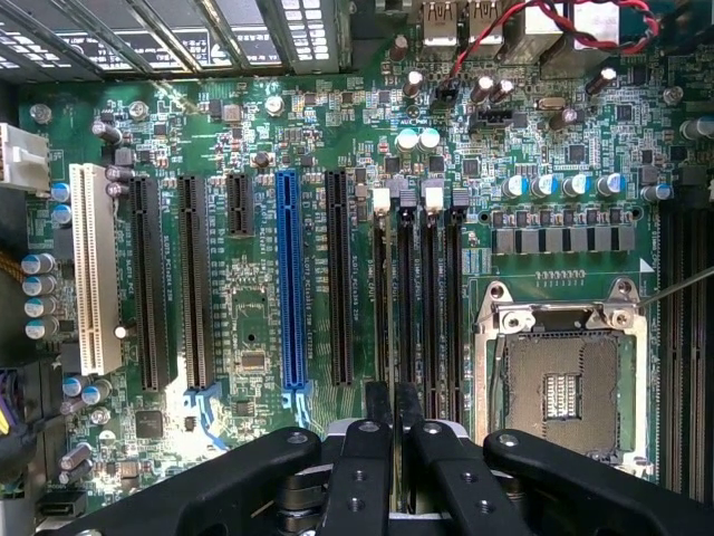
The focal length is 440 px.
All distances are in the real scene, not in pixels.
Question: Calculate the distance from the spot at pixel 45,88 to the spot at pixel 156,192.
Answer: 6.6 centimetres.

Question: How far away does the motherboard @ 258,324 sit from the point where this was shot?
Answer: 19.4 centimetres.

